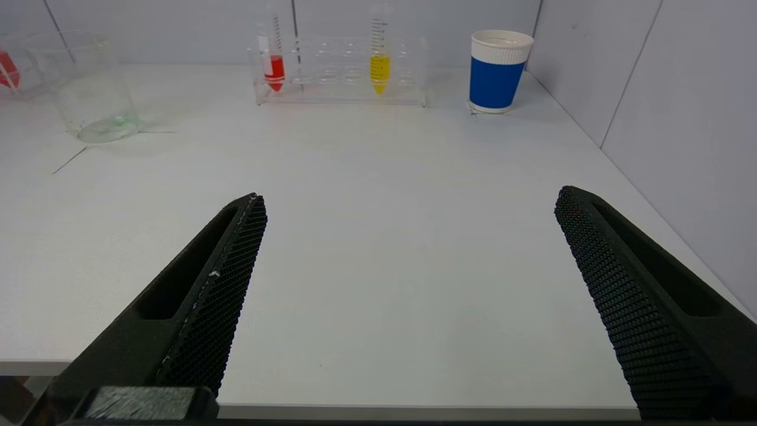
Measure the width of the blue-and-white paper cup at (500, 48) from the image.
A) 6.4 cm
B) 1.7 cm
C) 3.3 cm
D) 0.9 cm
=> A)
